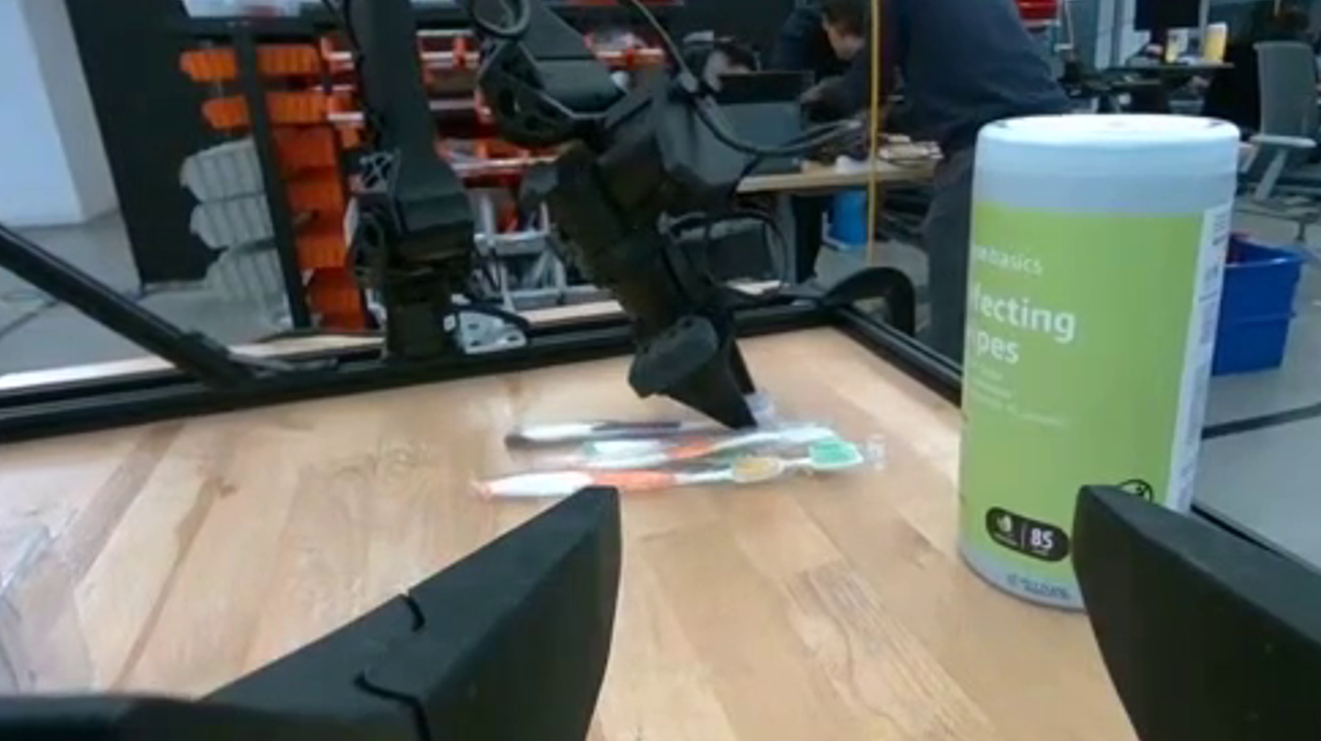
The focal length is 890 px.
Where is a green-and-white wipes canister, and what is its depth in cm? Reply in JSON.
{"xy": [1104, 189], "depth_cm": 33.6}
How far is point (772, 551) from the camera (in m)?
0.46
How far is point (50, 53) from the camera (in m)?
3.74
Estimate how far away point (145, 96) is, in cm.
346.3
